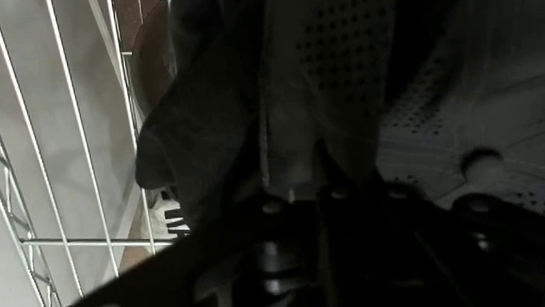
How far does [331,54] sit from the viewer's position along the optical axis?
0.145m

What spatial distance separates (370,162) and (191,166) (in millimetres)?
83

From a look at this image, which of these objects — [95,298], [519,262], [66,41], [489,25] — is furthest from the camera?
[66,41]

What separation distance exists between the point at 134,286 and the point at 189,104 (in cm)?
10.3

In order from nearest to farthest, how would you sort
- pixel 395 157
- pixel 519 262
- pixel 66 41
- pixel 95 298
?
pixel 95 298 → pixel 519 262 → pixel 395 157 → pixel 66 41

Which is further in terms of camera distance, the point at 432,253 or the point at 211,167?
the point at 211,167

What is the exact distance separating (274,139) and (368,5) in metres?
0.060

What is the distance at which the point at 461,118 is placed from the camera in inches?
6.20

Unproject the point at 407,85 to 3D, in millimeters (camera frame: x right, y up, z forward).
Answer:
(42, 21, 152)

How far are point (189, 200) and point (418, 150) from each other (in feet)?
0.321

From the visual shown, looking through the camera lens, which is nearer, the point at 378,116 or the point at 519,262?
the point at 519,262

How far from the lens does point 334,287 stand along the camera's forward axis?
0.289ft

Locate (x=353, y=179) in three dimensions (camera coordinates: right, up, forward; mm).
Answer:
(23, -7, 144)

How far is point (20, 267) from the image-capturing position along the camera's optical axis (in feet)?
2.554

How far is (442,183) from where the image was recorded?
181 mm

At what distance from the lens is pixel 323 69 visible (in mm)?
148

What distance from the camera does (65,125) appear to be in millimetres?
959

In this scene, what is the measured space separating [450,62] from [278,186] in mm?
77

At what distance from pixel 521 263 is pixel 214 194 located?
0.407 ft

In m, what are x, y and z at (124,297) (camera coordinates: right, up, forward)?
(-0.027, -0.026, 0.091)

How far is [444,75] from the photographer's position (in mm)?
148

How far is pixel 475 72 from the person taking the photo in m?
0.144

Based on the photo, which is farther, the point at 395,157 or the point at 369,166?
the point at 395,157
